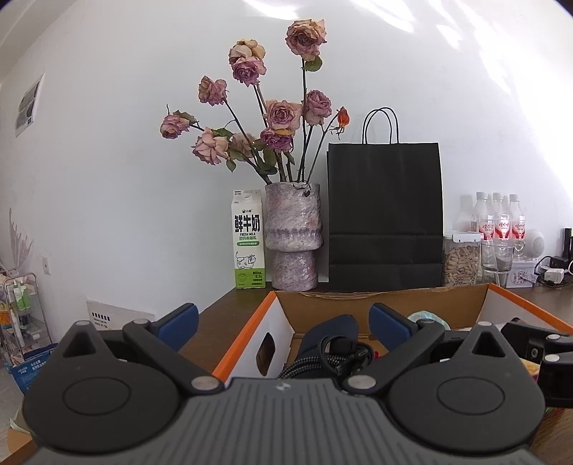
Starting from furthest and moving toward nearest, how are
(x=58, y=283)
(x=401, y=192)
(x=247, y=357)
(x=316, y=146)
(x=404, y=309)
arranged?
(x=58, y=283)
(x=316, y=146)
(x=401, y=192)
(x=404, y=309)
(x=247, y=357)

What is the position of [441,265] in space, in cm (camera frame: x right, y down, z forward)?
(34.6, 5.9, 51.4)

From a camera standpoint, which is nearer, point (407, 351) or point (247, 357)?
point (407, 351)

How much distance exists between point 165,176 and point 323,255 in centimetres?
53.1

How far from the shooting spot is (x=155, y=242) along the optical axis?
0.789m

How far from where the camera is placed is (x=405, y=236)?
0.528 meters

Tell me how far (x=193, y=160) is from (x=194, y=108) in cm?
16.9

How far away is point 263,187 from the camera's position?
69.6 centimetres

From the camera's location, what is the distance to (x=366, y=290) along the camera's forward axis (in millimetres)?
552

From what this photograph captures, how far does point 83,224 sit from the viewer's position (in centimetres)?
86.2

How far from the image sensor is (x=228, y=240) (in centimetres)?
73.3

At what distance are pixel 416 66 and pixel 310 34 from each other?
424 mm

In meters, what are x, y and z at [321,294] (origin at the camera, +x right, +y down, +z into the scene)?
(0.050, 0.075, 0.354)

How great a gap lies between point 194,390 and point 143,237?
2.840ft

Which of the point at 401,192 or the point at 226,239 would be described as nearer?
the point at 401,192

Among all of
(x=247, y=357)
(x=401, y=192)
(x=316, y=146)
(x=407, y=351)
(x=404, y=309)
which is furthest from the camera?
(x=316, y=146)

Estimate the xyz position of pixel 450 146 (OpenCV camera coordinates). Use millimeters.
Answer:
(439, -245, 578)

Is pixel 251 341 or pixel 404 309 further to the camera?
pixel 404 309

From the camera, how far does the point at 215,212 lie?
0.733 meters

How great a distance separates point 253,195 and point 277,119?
0.714 feet

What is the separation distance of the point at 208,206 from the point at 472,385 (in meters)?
0.747

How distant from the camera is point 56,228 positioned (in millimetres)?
912

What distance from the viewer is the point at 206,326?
0.412 m
